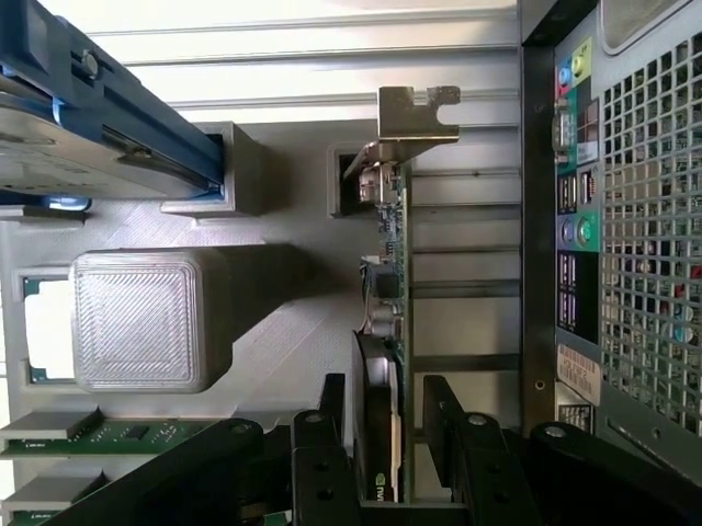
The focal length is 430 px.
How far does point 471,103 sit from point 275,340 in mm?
158

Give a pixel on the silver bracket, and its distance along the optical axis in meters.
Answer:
(416,115), 0.097 meters

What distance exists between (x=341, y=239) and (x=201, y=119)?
3.84 inches

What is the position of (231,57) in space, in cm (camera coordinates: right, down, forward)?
(-6.2, -11.0, 22.4)

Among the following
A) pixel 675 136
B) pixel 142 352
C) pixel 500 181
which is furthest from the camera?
pixel 500 181

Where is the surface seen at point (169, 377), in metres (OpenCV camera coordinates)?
(-0.035, 0.021, 0.083)

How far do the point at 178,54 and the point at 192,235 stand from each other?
0.096m

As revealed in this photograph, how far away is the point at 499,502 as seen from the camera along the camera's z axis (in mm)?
73

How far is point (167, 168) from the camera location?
0.149m

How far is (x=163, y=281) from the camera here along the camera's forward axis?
8.2 centimetres

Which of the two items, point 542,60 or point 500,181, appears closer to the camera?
point 542,60

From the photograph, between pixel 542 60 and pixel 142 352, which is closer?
pixel 142 352

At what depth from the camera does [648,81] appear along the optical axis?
5.27 inches

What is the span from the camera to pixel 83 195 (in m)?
0.210

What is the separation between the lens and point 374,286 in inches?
6.07

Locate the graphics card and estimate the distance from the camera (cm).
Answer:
(397, 264), 14.8 cm

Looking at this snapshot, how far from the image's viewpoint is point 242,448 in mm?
93

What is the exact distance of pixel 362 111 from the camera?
22.3 centimetres
